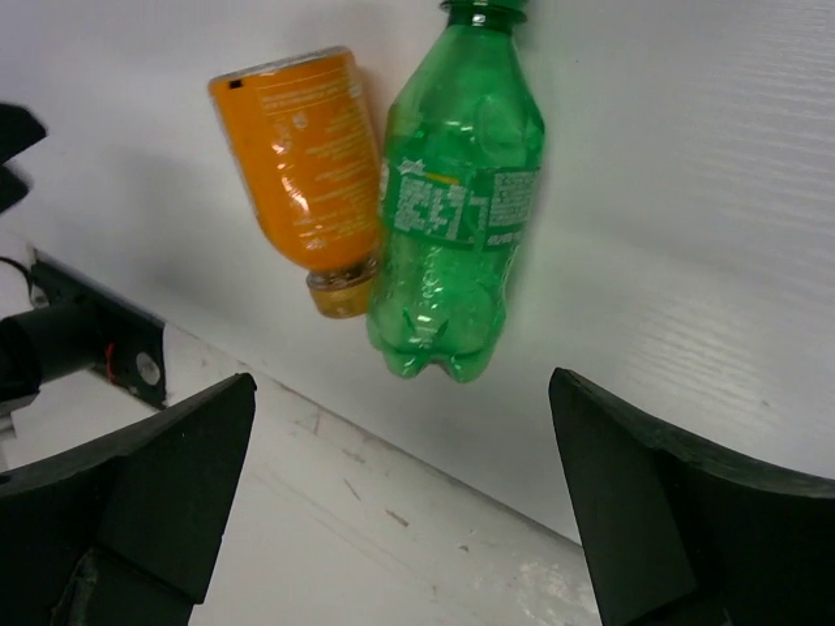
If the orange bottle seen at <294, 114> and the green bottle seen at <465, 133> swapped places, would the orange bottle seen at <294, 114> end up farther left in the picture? no
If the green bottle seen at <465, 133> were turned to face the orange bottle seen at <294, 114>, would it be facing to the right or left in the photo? left
